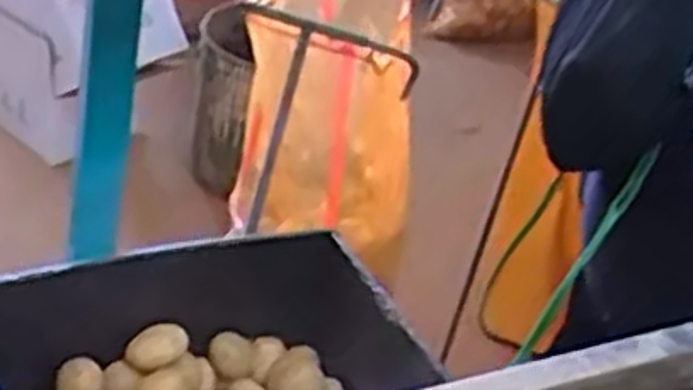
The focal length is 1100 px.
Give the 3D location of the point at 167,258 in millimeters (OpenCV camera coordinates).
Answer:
(-176, 62, 1066)

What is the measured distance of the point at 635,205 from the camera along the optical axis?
3.474 ft

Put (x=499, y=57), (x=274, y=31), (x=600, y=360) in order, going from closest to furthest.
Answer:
(x=600, y=360) < (x=274, y=31) < (x=499, y=57)

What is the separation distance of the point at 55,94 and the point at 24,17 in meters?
0.154

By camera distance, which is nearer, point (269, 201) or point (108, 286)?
point (108, 286)

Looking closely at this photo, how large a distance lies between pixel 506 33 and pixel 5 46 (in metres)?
1.273

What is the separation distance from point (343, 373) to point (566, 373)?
1.234ft

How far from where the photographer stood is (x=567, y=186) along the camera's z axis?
1.246 metres

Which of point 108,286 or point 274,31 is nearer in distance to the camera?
point 108,286

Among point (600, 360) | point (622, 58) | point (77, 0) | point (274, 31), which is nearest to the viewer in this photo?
point (600, 360)

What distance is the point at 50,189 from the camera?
2239 mm

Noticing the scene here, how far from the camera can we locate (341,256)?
41.76 inches

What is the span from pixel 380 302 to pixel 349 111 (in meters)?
0.468

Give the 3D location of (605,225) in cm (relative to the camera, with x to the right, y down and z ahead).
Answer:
(24.5, 3.0, 106.9)

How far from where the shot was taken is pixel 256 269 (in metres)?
1.089

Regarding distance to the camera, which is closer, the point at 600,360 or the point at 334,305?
the point at 600,360

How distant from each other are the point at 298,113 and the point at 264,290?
403mm

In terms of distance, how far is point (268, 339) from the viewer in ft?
3.580

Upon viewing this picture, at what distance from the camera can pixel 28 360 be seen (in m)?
1.045

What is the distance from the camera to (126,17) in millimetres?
1044

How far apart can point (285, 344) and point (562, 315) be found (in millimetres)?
375

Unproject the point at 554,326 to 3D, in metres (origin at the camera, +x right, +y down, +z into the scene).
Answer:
(0.247, 0.157, 1.331)

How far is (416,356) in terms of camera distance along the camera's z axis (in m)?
1.016
